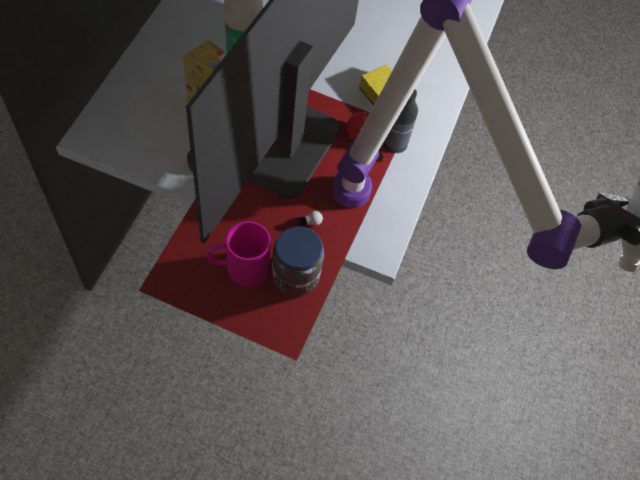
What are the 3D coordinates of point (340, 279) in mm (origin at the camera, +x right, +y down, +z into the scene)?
(59, 114, 2212)

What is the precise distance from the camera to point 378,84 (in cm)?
160.4

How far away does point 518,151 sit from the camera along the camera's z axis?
1027 millimetres

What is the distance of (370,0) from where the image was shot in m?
1.778

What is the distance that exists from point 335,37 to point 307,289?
0.522m

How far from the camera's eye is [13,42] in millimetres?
1345

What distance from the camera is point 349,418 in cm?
201.8

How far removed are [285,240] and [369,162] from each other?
0.217 metres

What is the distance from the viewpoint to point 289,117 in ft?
4.670

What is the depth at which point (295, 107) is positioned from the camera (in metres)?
1.396

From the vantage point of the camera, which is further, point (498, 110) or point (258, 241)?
point (258, 241)

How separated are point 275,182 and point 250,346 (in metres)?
0.721

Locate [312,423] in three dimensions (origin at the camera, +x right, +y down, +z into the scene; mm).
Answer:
(-20, 480, 2003)

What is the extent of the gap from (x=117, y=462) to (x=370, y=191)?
0.985 m

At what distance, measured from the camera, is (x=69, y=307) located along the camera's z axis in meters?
2.101

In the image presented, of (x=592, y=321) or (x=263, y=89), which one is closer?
(x=263, y=89)

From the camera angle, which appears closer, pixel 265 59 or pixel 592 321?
pixel 265 59
